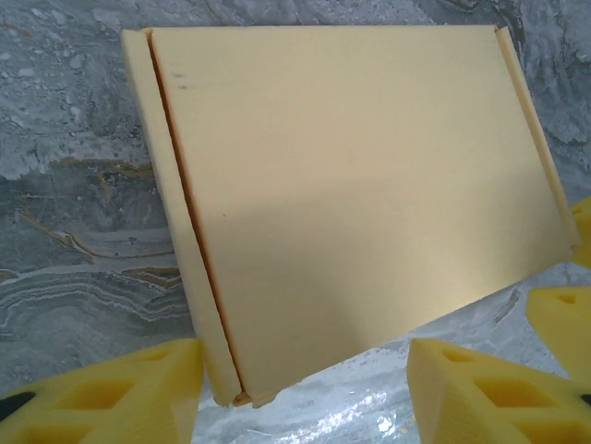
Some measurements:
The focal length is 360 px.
Not the length, the width: how wide is the paper box at 351,176?

101 mm.

Tell me the distance from the camera to the paper box at 351,176.

113 mm.

